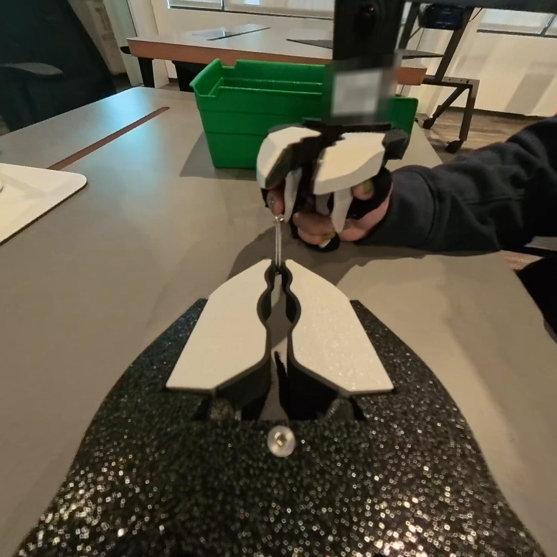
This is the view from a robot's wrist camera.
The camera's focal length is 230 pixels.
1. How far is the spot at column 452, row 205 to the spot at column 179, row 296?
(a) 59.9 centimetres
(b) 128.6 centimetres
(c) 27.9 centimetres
c
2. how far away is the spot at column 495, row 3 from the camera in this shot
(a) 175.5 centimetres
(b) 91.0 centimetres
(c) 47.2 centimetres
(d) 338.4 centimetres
a
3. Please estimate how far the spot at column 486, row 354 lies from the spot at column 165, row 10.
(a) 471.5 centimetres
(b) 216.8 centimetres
a
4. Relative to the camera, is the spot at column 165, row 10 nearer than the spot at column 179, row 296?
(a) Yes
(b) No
b
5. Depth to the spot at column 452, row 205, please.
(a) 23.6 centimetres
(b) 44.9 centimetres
a
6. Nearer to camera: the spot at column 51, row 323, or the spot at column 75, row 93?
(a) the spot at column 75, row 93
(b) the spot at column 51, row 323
b
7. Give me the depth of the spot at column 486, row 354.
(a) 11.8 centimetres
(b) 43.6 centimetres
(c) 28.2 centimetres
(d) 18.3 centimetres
d
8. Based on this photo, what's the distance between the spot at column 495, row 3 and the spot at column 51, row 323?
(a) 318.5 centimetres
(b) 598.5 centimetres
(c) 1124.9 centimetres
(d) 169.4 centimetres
a
